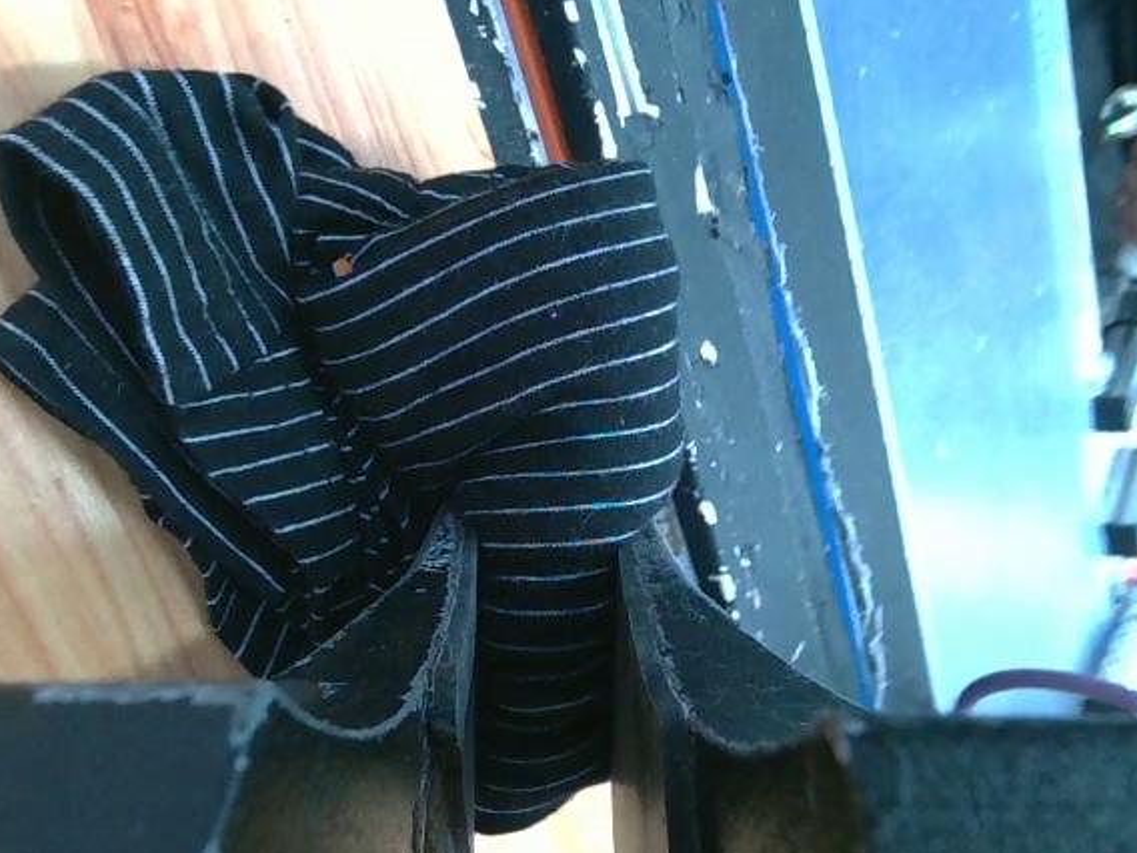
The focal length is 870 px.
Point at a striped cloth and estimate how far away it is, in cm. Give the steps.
Pixel: (353, 347)
Opposite edges: (5, 373), (647, 518)
Apparent span = sqrt((647 - 5)**2 + (518 - 373)**2) = 658 px
Actual span ~ 8.3 cm
Depth = focal length * actual span / apparent span = 870 * 8.3 / 658 = 11.0 cm
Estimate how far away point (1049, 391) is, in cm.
53.9
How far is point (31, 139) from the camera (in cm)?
9.7
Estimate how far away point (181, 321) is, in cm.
10.9
